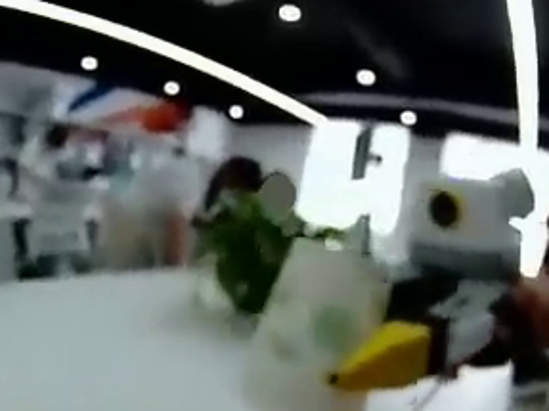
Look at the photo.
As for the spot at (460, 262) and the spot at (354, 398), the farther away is the spot at (460, 262).
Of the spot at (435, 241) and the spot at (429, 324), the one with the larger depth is the spot at (435, 241).
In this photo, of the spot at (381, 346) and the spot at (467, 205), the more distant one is the spot at (467, 205).
